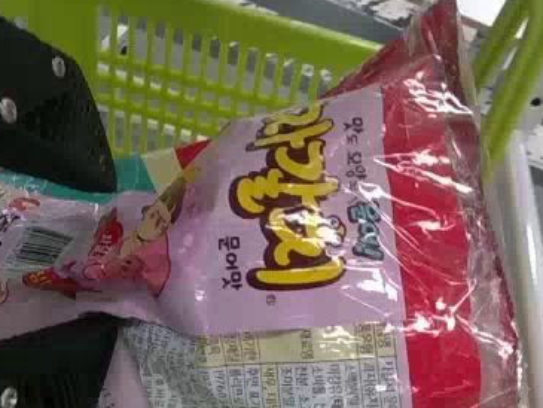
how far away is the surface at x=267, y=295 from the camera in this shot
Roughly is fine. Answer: 13 centimeters
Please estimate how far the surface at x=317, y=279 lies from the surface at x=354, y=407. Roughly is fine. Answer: 3 centimeters
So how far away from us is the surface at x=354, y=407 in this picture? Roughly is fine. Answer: 13 centimeters
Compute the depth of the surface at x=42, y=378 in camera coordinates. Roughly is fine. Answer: 14 centimeters
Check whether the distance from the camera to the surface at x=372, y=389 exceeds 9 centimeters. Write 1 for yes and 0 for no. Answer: 1
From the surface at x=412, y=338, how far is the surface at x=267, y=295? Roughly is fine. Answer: 3 centimeters
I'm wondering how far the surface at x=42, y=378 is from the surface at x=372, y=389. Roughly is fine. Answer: 8 centimeters
